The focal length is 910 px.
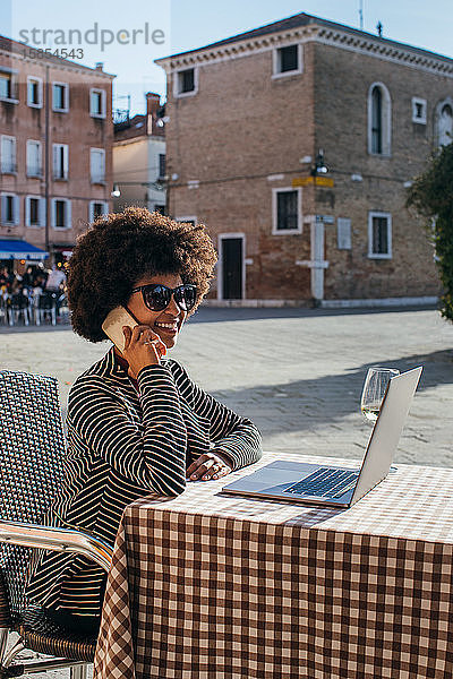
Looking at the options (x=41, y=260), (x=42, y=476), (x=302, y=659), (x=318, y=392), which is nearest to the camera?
(x=302, y=659)

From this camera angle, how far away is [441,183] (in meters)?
12.6

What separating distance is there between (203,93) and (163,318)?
3240 centimetres

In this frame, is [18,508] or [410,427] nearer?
[18,508]

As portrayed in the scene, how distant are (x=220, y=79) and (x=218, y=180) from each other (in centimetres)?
361

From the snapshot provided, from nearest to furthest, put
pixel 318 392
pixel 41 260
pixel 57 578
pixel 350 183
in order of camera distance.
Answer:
pixel 57 578 < pixel 318 392 < pixel 350 183 < pixel 41 260

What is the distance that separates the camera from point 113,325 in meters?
2.60

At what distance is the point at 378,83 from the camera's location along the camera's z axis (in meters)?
32.5

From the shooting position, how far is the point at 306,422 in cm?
784

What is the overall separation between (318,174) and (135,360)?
2861 cm

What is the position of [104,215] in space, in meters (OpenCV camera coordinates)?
(-0.37, -0.38, 2.76)

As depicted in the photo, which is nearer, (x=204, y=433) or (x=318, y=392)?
(x=204, y=433)

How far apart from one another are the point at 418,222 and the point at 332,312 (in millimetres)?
9093

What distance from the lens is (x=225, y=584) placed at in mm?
1940

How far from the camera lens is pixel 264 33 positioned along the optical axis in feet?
104

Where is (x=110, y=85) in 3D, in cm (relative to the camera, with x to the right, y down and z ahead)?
(-592, -1297, 4638)

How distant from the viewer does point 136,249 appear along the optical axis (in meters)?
2.59

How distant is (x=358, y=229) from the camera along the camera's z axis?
104 feet

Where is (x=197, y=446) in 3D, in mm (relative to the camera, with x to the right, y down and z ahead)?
(-83, 307, 2605)

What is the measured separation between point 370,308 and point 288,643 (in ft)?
93.2

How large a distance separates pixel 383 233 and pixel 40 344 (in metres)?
20.0

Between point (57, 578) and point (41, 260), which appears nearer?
point (57, 578)

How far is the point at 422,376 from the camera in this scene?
10820mm
